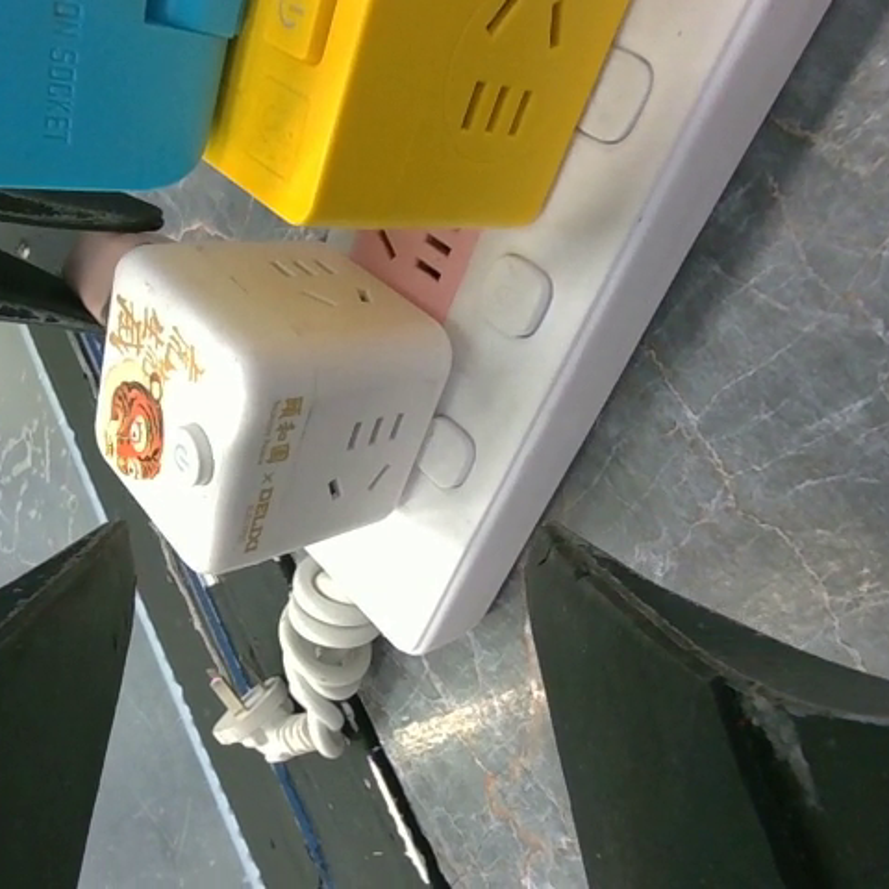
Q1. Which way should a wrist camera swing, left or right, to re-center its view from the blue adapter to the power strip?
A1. Right

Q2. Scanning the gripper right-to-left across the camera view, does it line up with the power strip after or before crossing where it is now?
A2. Before

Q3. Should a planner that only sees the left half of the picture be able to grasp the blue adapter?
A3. Yes

